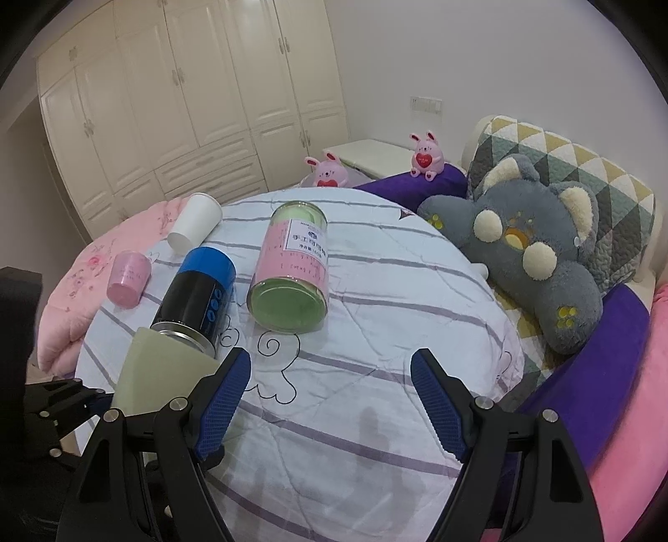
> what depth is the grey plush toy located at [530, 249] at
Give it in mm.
Roughly 473 millimetres
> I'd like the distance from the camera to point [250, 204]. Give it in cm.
Roughly 44.5 centimetres
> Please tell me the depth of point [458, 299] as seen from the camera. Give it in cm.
Roughly 21.2 centimetres
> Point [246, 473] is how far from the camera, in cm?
Roughly 13.4 centimetres
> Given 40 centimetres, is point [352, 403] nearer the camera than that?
Yes
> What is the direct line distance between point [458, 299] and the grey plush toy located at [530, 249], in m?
Roughly 0.459 metres
